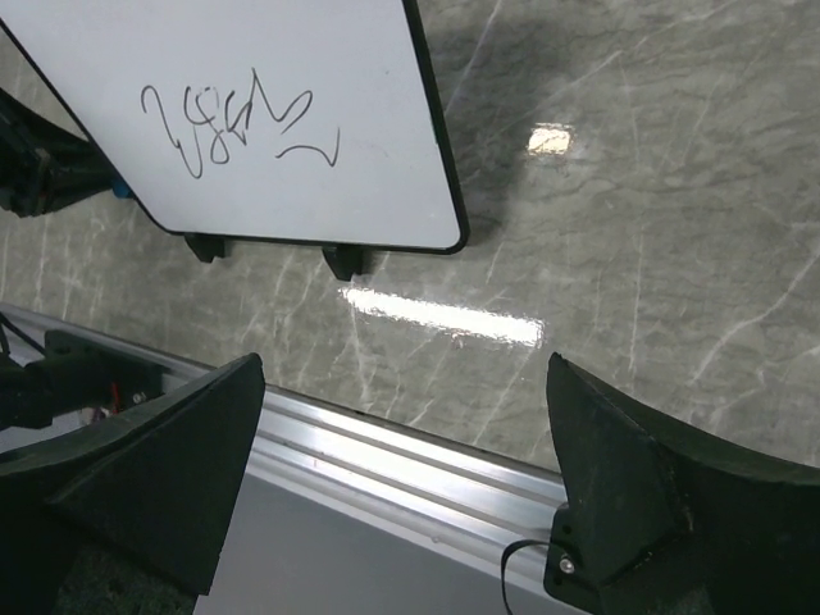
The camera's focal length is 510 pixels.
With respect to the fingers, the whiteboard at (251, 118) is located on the left.
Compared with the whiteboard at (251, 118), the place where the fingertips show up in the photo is lower.
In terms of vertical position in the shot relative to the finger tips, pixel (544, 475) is further down.
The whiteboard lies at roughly 30.6 centimetres from the camera.
